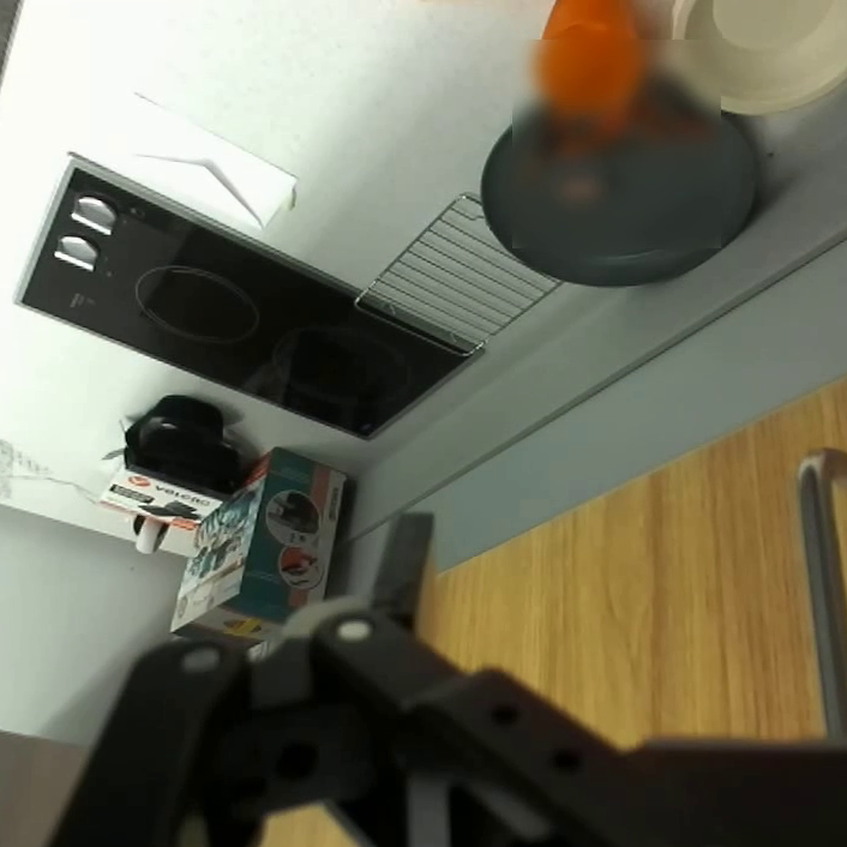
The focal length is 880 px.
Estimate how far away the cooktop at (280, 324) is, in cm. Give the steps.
Actual size ≈ 50.4 cm
Opposite edges: (45, 229), (434, 387)
Size in the image = √((434 - 45)² + (387 - 229)²) = 420 px
Depth = focal length · actual size / size in the image = 880 · 50.4 / 420 = 105.6 cm
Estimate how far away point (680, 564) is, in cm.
26.8
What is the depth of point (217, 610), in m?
1.287
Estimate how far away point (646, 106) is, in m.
0.772
